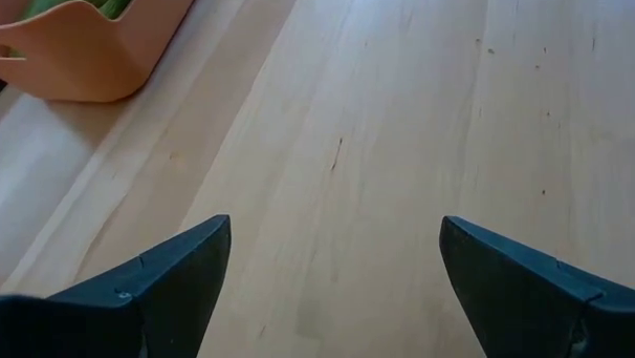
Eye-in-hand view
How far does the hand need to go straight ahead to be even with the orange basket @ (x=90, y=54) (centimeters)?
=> Approx. 13.0 cm
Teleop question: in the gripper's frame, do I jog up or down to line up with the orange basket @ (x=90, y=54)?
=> Up
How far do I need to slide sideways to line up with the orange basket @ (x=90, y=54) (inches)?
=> Left: 5.8 in
